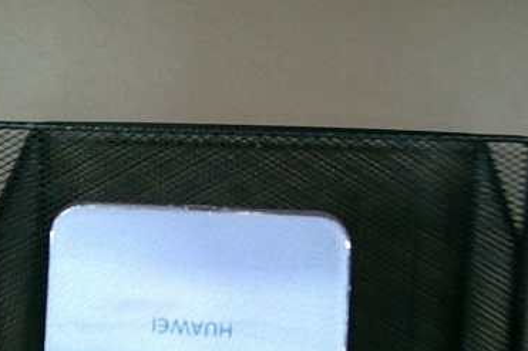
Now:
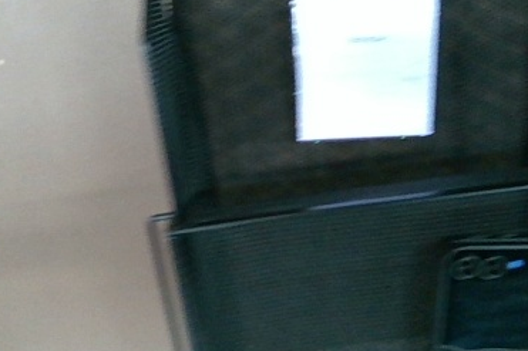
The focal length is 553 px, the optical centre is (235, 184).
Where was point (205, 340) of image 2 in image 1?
out of view
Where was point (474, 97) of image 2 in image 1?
out of view
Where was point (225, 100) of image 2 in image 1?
hidden
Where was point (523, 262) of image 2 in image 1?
out of view
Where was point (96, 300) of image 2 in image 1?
out of view
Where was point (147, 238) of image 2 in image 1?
out of view
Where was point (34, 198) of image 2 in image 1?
out of view
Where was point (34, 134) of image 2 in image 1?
out of view
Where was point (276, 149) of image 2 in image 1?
out of view
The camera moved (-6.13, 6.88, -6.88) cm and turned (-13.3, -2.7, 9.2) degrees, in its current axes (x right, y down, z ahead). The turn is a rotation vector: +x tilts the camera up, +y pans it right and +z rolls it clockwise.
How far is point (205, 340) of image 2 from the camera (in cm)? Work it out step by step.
Same point in image 1: out of view, so can't triangulate
Depth: about 31.7 cm
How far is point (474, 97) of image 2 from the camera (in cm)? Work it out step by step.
Same point in image 1: out of view, so can't triangulate
Depth: about 38.6 cm
